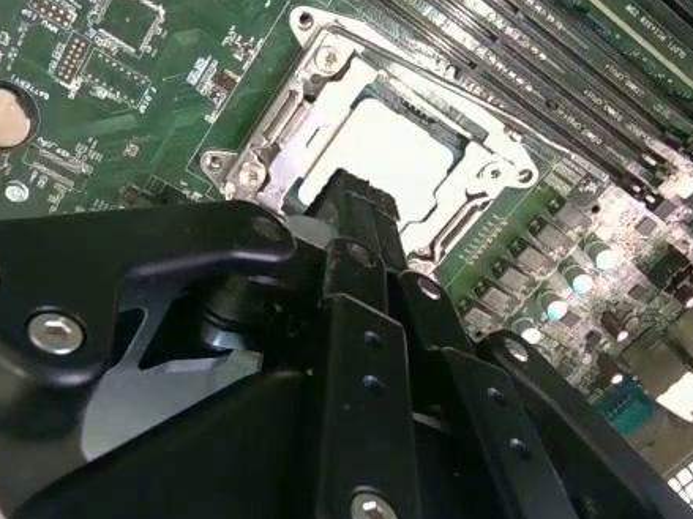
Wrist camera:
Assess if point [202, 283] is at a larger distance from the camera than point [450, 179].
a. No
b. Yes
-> a
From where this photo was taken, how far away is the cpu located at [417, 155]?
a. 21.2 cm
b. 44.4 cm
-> a
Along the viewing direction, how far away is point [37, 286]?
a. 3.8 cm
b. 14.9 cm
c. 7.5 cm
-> c
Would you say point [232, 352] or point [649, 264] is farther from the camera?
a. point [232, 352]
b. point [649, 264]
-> b
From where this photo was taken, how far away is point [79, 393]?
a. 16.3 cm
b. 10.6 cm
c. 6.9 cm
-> c
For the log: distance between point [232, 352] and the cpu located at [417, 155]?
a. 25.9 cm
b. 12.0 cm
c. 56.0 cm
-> b
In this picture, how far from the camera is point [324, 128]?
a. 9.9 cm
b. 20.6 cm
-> b
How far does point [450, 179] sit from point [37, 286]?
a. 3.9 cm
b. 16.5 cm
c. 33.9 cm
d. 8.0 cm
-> b
